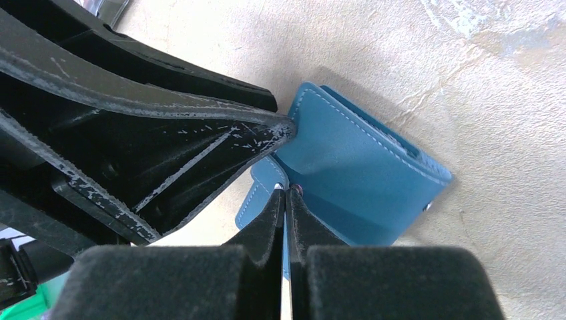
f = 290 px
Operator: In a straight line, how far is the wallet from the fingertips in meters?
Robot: 0.044 m
